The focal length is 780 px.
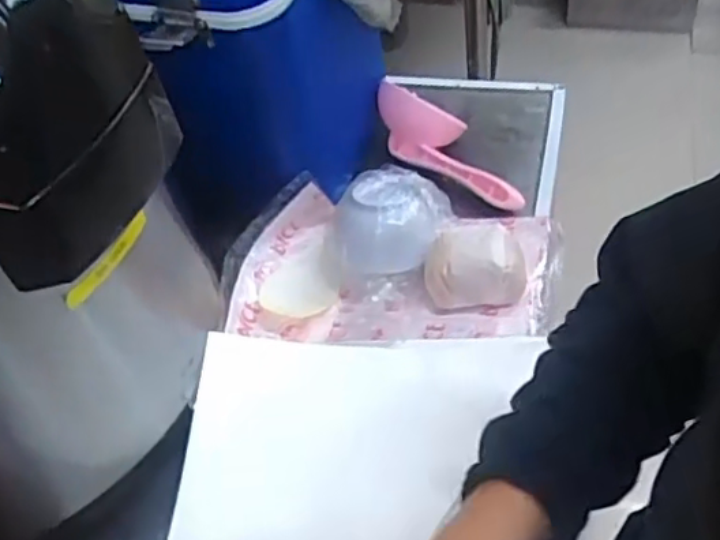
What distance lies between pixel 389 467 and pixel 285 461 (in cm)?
7.7

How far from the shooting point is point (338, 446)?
0.59m

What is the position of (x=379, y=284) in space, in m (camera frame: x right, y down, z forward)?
(0.017, 0.012, 0.675)

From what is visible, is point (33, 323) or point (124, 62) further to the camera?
point (33, 323)

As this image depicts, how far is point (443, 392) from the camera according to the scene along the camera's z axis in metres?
0.60

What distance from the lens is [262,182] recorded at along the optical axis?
797mm

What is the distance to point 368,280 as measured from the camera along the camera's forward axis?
26.83 inches

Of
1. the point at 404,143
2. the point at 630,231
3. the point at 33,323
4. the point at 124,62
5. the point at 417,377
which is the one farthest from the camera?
the point at 404,143

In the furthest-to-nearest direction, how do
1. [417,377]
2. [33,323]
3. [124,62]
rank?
1. [417,377]
2. [33,323]
3. [124,62]

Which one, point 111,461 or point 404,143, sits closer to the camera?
point 111,461

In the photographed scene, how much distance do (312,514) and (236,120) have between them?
342 mm

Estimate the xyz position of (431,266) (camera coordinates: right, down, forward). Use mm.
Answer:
(59, -3, 641)

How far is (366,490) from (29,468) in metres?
0.23

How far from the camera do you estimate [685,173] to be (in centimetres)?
211.5

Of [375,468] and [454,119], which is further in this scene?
[454,119]

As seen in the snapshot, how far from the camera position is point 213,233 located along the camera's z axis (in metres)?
0.81

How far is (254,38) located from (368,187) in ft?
0.51

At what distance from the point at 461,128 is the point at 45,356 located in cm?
44.6

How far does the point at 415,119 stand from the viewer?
79.2 cm

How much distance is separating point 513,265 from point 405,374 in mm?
124

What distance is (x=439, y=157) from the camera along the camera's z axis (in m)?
0.77

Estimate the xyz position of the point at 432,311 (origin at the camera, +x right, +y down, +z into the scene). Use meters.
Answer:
(0.062, 0.035, 0.661)

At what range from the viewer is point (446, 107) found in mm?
848
